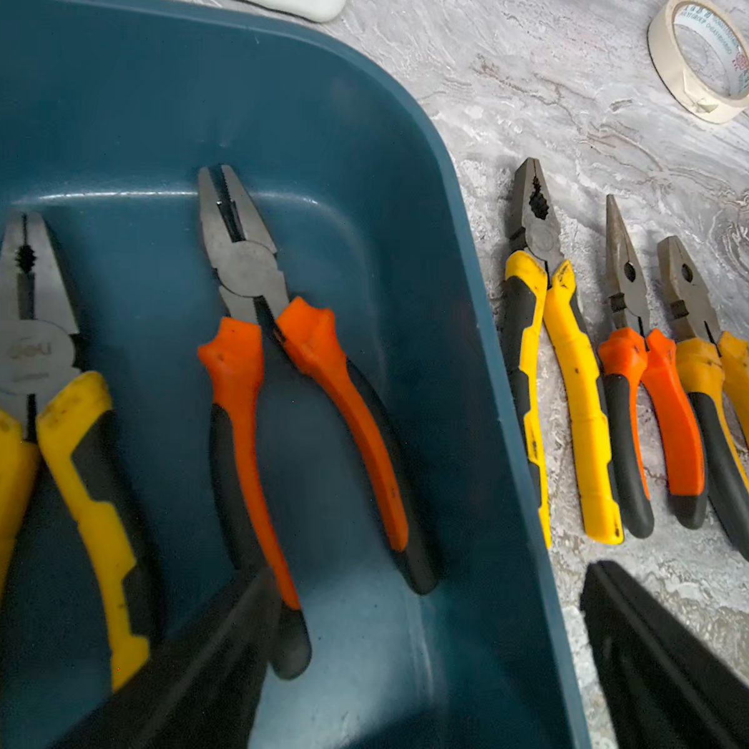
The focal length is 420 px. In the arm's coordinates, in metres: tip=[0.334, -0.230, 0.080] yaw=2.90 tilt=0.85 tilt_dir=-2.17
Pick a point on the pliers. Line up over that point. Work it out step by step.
Pliers: pixel (38, 412)
Going straight down, the gripper lands at: (368, 555)
Gap right in the picture ~ -0.100 m
Gap up in the picture ~ 0.040 m
Picture right, in the arm's axes = (cos(yaw), sin(yaw)) = (cos(2.90), sin(2.90)) = (-0.971, 0.239)
Picture up, in the arm's axes = (-sin(yaw), cos(yaw)) = (-0.239, -0.971)
Move = gap right * picture right + gap up * picture up = -0.100 * (-0.971, 0.239) + 0.040 * (-0.239, -0.971) = (0.088, -0.063) m
Target = tip + move = (0.334, -0.230) + (0.088, -0.063) = (0.422, -0.293) m
Distance to move = sqrt(0.088**2 + (-0.063)**2) = 0.108 m
Lined up before the move (within 0.02 m)? 0.108 >= 0.02, so no
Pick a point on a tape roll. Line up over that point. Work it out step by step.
Tape roll: pixel (712, 102)
Going straight down, the gripper lands at: (368, 555)
Gap right in the picture ~ 0.231 m
Gap up in the picture ~ 0.268 m
Picture right, in the arm's axes = (cos(yaw), sin(yaw)) = (cos(2.90), sin(2.90)) = (-0.971, 0.239)
Picture up, in the arm's axes = (-sin(yaw), cos(yaw)) = (-0.239, -0.971)
Move = gap right * picture right + gap up * picture up = 0.231 * (-0.971, 0.239) + 0.268 * (-0.239, -0.971) = (-0.288, -0.205) m
Target = tip + move = (0.334, -0.230) + (-0.288, -0.205) = (0.046, -0.435) m
Distance to move = sqrt((-0.288)**2 + (-0.205)**2) = 0.354 m
Lined up before the move (within 0.02 m)? 0.354 >= 0.02, so no
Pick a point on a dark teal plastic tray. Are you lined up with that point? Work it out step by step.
Dark teal plastic tray: pixel (63, 110)
Going straight down, the gripper lands at: (368, 555)
Gap right in the picture ~ -0.105 m
Gap up in the picture ~ 0.121 m
Picture right, in the arm's axes = (cos(yaw), sin(yaw)) = (cos(2.90), sin(2.90)) = (-0.971, 0.239)
Picture up, in the arm's axes = (-sin(yaw), cos(yaw)) = (-0.239, -0.971)
Move = gap right * picture right + gap up * picture up = -0.105 * (-0.971, 0.239) + 0.121 * (-0.239, -0.971) = (0.073, -0.143) m
Target = tip + move = (0.334, -0.230) + (0.073, -0.143) = (0.407, -0.373) m
Distance to move = sqrt(0.073**2 + (-0.143)**2) = 0.161 m
Lined up (within 0.02 m)? 0.161 >= 0.02, so no
